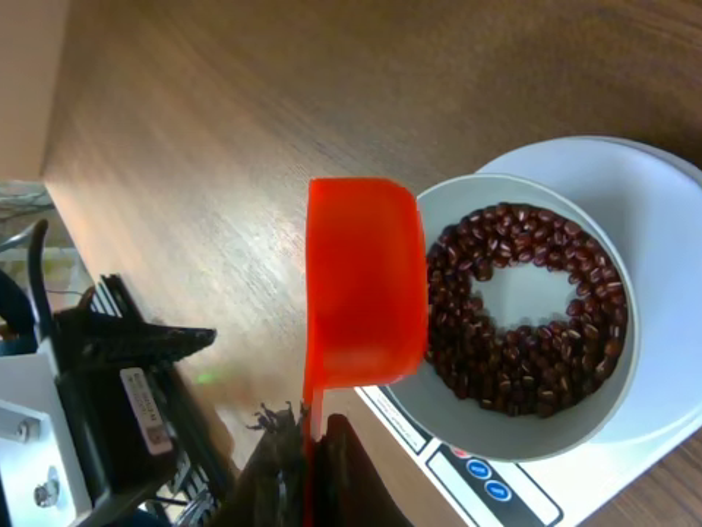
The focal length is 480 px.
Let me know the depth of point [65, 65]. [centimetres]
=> It's about 73.7cm away.
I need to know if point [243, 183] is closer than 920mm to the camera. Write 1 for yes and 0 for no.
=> 1
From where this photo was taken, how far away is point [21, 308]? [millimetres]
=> Its depth is about 1943mm.
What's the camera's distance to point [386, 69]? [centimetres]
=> It's 33.1cm away.
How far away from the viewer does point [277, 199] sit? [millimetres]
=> Approximately 412mm.
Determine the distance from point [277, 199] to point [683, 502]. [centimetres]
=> It's about 33.1cm.
